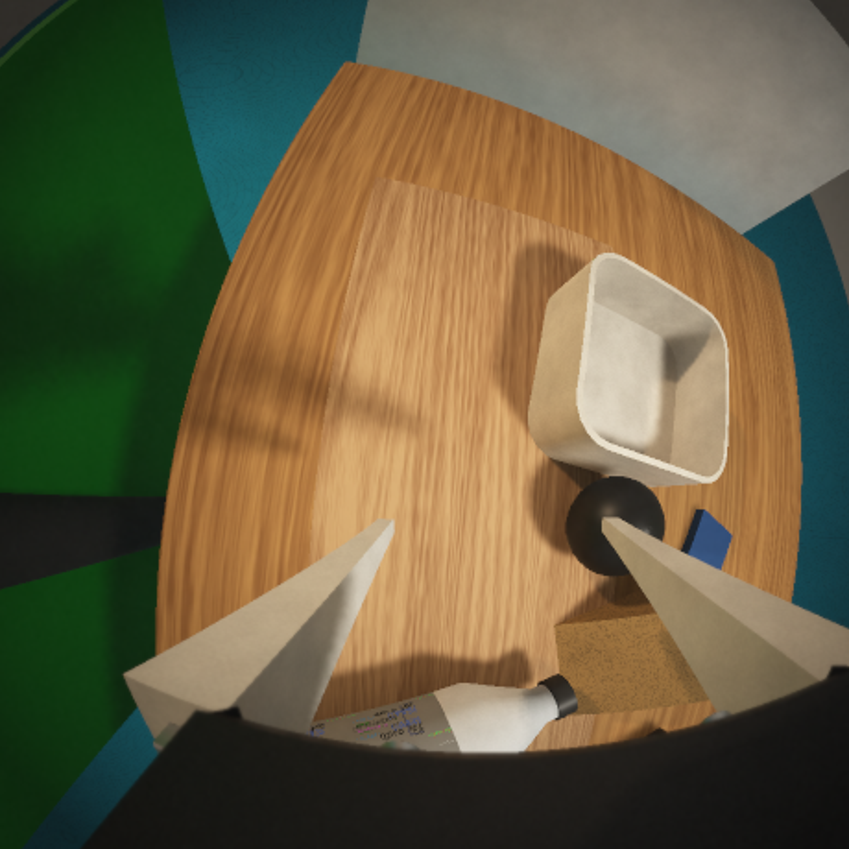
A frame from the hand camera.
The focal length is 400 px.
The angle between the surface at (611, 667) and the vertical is 50 deg.
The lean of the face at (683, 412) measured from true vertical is 2 deg.
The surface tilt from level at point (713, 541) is 0 deg.
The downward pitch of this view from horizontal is 74 deg.
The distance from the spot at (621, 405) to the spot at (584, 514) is 4.4 in.
